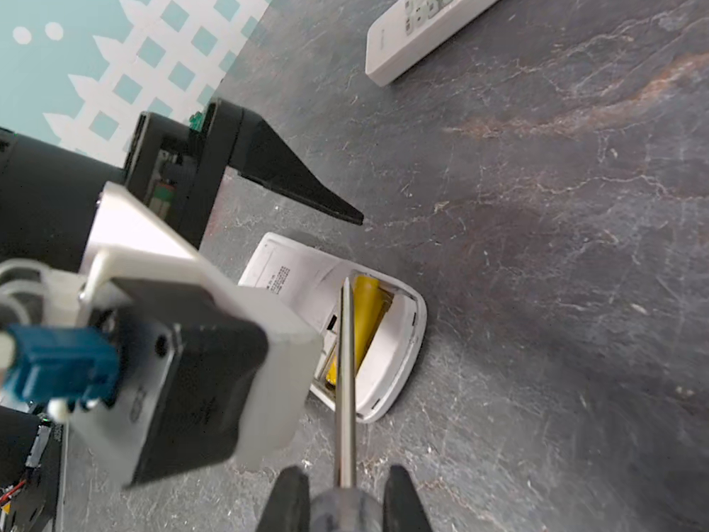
- How far does pixel x=676, y=370 lie from the point of view of this shot? Reply in plain English.
- Its depth is about 13.0cm.
- How far is it from pixel x=162, y=144 over to pixel x=676, y=370? Reply in plain English.
- roughly 16.5cm
- Are the camera and pixel x=40, y=518 separated by more than 30cm? Answer yes or no.
- Yes
- does the camera sit more than 90cm from pixel x=257, y=56
Answer yes or no.
- No
- Is the gap between the camera and pixel x=549, y=311 smaller than 7.6cm? Answer yes or no.
- No
- how far is it pixel x=631, y=89 to pixel x=549, y=311
Reply in plain English.
- 8.4cm
- Estimate how far from the lens pixel x=481, y=89 is. Reply in plain English.
- The camera is 23.5cm from pixel x=481, y=89.
